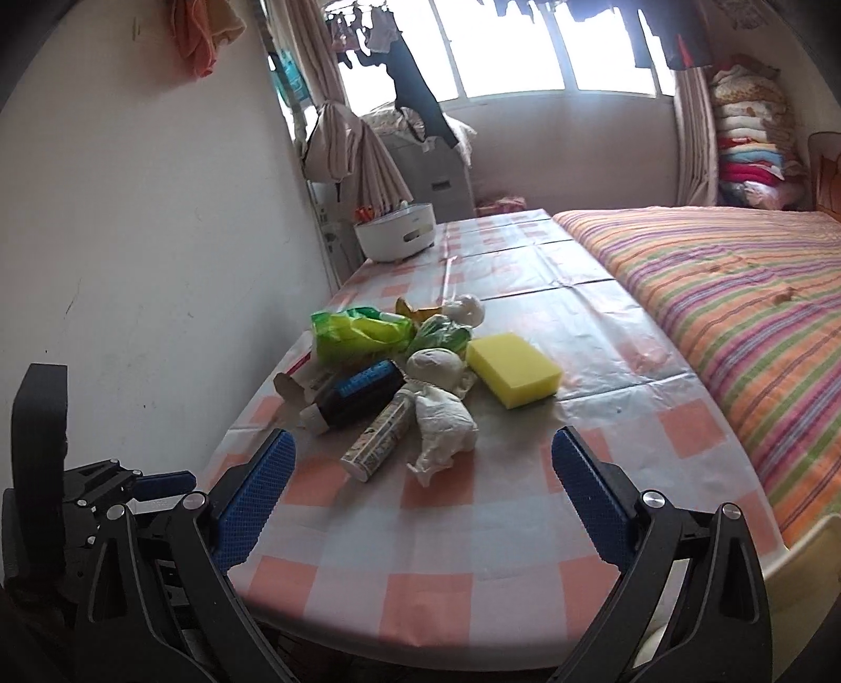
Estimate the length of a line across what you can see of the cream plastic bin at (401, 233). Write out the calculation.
Real size ≈ 20.3 cm
Edge pixels: (361, 247), (435, 222)
Size in pixels = sqrt((435 - 361)^2 + (247 - 222)^2) = 78 px
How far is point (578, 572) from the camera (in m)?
0.144
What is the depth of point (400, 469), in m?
0.258
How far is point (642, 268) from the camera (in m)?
0.485
